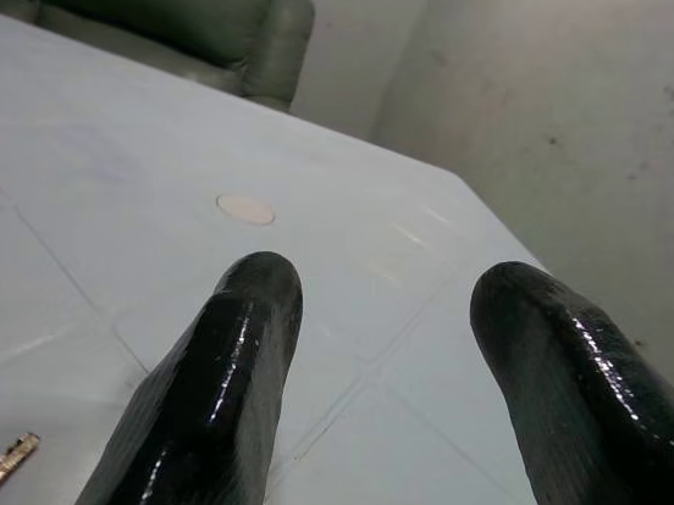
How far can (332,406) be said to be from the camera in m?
0.25

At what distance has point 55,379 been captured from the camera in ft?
0.67

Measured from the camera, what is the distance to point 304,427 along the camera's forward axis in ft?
0.76

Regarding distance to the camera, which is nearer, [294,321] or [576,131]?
[294,321]

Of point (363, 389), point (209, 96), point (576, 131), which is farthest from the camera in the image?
point (576, 131)

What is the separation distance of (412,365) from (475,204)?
0.50m

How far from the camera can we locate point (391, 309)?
36.5cm

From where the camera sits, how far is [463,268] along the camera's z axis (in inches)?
19.48

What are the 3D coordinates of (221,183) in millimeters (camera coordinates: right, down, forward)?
(-103, -62, 450)

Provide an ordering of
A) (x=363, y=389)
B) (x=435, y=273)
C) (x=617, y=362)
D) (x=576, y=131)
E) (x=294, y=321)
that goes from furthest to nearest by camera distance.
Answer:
(x=576, y=131) > (x=435, y=273) > (x=363, y=389) > (x=294, y=321) > (x=617, y=362)

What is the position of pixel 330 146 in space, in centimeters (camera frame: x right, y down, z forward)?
(-0.9, -15.5, 72.8)

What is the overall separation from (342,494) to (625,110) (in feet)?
2.87

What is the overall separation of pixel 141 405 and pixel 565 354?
0.06 meters

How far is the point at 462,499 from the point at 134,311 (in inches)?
7.23

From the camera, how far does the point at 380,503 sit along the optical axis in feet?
0.69

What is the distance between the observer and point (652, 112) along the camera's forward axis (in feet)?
2.63

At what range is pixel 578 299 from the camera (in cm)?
7.8

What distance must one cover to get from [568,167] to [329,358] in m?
0.80

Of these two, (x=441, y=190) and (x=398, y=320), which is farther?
(x=441, y=190)

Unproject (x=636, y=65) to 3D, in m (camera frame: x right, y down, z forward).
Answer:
(0.522, -0.326, 0.835)

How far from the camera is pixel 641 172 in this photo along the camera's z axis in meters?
0.80

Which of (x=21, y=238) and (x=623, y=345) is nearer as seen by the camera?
(x=623, y=345)

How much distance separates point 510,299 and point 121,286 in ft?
0.77
